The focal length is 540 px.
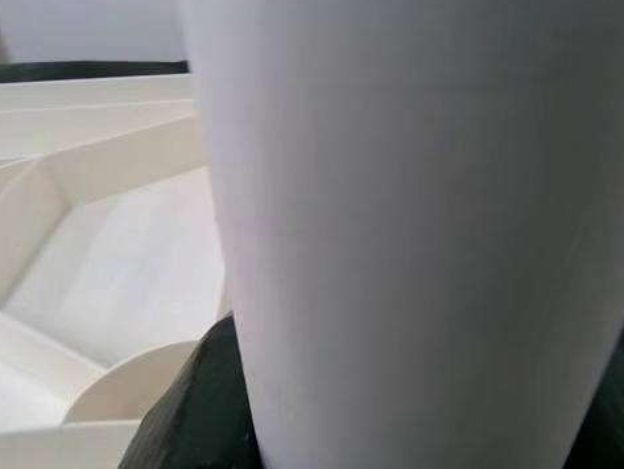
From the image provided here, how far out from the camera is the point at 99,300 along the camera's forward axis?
22.1cm

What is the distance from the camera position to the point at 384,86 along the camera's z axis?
41mm

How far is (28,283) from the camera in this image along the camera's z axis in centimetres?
24.0

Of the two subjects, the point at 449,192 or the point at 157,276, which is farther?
the point at 157,276

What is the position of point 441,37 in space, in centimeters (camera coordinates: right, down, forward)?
(0.9, -1.4, 3.9)

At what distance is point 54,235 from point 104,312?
8.1 centimetres

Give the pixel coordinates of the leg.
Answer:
(445,245)

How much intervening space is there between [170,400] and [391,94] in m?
0.043

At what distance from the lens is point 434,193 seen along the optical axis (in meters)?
0.044

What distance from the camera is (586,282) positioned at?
50 mm

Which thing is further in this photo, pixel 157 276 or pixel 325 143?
pixel 157 276

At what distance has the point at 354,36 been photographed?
40 millimetres

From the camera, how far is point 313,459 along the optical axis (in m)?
0.053

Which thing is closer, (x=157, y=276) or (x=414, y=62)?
(x=414, y=62)

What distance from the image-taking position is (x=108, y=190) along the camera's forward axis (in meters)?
0.297

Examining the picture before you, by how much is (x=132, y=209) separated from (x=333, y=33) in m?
0.261

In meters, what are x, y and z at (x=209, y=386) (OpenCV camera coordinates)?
(-0.012, 0.018, 0.062)
